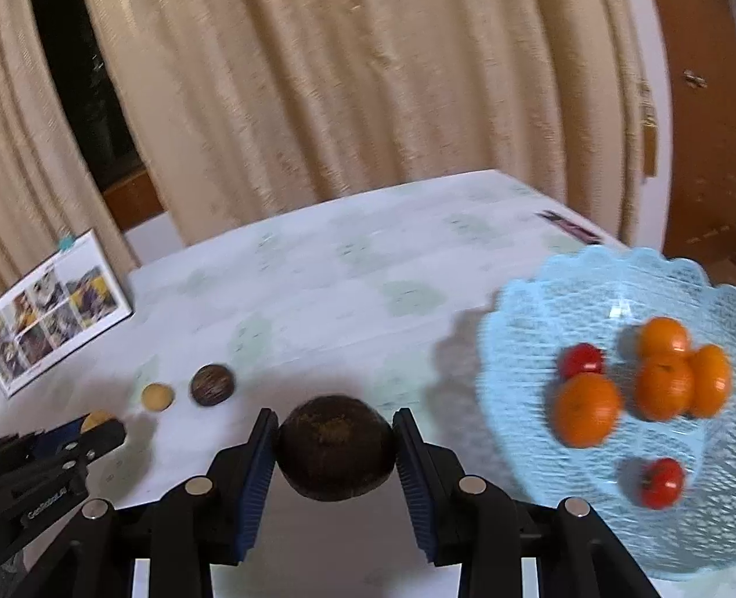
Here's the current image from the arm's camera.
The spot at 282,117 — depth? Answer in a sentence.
The distance between the lens and the spot at 282,117 is 67.3 centimeters.

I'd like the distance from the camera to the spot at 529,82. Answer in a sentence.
From the lens, the spot at 529,82 is about 63.9 centimeters away.

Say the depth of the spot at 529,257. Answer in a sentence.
In camera coordinates, the spot at 529,257 has a depth of 32.2 centimeters.

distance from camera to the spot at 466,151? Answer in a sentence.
The z-distance from the camera to the spot at 466,151 is 77.6 centimeters.

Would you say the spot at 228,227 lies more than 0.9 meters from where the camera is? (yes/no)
no

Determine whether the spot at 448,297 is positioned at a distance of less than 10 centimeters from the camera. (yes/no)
no

